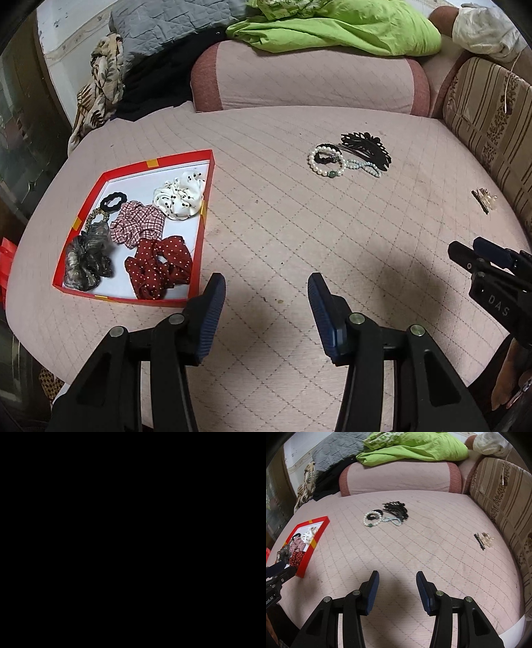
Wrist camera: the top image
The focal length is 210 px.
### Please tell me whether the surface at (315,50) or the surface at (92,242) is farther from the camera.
surface at (315,50)

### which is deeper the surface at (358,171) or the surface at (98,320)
surface at (358,171)

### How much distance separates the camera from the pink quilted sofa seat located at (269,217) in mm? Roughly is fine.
293

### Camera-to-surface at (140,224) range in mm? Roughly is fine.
258

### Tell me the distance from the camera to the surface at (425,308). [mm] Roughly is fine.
186

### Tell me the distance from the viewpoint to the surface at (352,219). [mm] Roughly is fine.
283

